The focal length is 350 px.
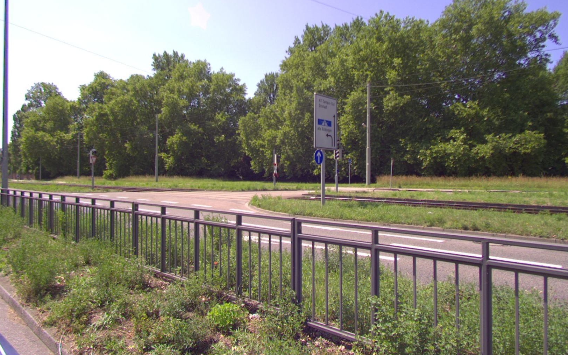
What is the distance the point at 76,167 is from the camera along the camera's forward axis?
226 ft

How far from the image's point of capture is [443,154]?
37847 millimetres

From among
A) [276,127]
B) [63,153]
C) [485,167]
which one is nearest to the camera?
[485,167]

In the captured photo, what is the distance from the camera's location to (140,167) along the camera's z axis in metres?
65.6

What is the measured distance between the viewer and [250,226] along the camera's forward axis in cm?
1054

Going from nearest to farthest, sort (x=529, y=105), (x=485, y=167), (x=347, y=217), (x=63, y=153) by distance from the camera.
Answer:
(x=347, y=217), (x=485, y=167), (x=529, y=105), (x=63, y=153)

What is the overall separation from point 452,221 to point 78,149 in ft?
247

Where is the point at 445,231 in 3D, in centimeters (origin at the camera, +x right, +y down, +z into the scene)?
(447, 145, 990)

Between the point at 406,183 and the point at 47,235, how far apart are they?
1290 inches

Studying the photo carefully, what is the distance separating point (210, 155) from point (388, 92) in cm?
3368

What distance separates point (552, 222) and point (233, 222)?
877 centimetres

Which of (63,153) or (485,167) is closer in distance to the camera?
(485,167)

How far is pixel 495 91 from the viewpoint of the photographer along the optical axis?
1579 inches

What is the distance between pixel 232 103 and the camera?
248 ft

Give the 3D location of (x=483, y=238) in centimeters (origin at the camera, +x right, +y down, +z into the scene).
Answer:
(503, 148, 904)

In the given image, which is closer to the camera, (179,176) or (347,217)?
(347,217)

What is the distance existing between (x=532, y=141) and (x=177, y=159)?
51.9 m

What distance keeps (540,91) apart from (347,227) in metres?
42.6

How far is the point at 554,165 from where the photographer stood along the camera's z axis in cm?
3973

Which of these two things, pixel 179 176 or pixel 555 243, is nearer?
pixel 555 243

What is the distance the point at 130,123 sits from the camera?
66.4m

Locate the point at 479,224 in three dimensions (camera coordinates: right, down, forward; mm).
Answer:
(5257, 1224, 9654)

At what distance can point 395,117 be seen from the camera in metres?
42.7
